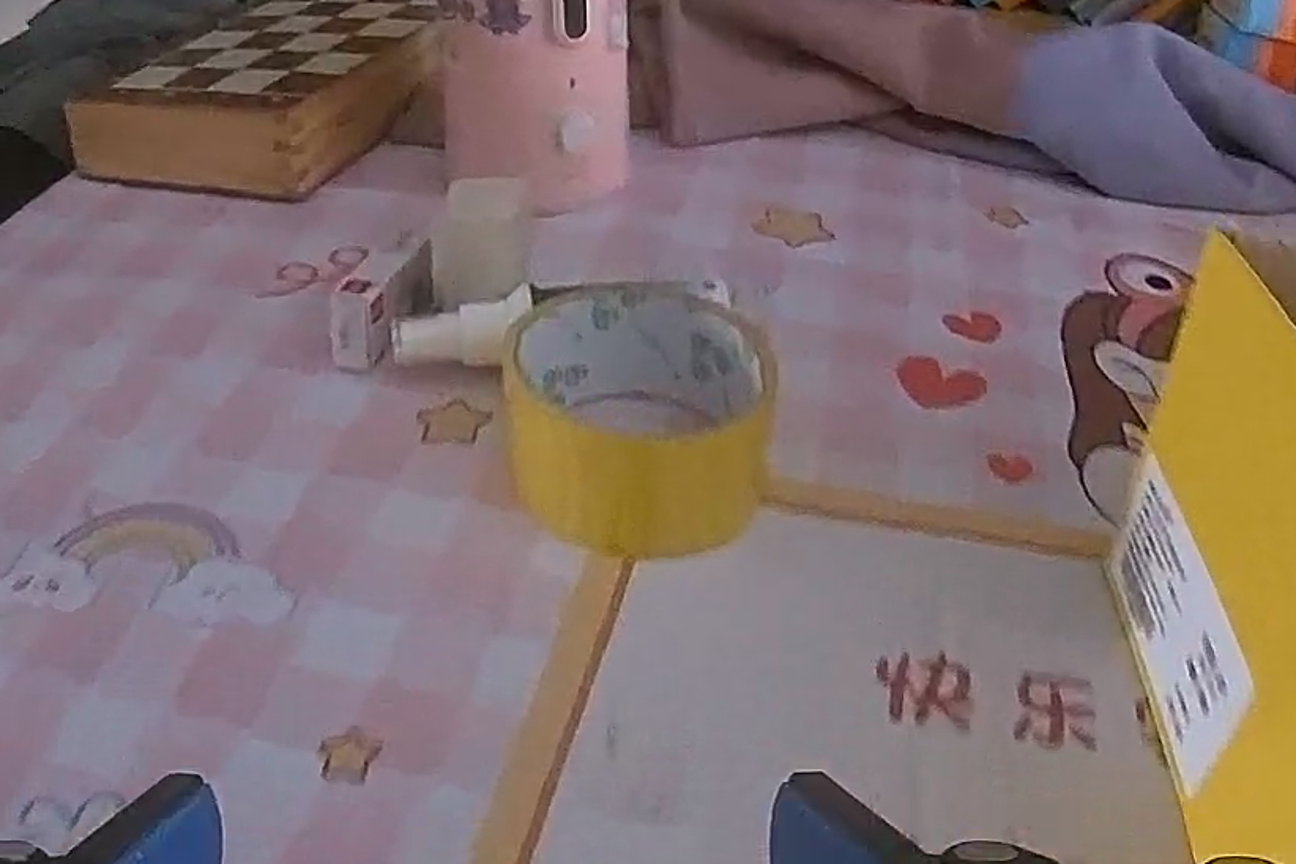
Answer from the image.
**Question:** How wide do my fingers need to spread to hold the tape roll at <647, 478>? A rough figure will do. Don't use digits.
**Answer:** Eighty millimetres

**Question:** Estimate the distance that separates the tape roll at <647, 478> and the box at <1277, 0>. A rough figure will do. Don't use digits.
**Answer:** Five hundred eighteen millimetres

